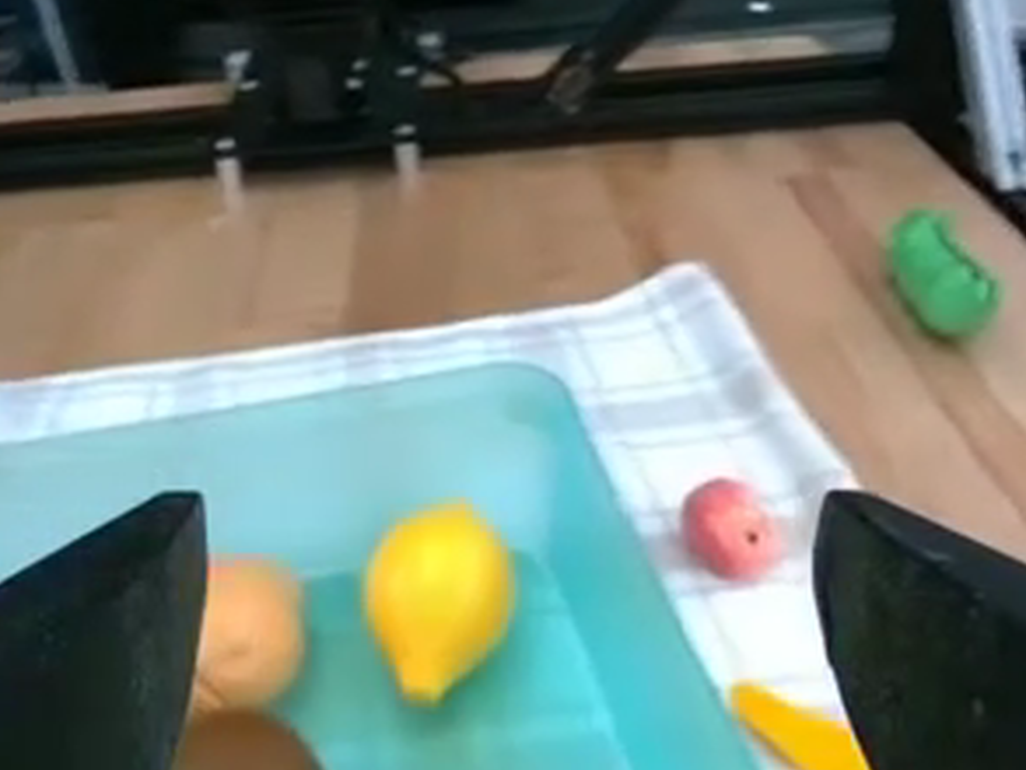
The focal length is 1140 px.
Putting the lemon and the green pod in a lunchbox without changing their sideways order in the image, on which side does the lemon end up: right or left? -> left
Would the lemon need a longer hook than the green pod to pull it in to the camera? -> no
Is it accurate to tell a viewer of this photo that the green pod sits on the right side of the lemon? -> yes
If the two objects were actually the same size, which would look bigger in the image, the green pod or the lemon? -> the lemon
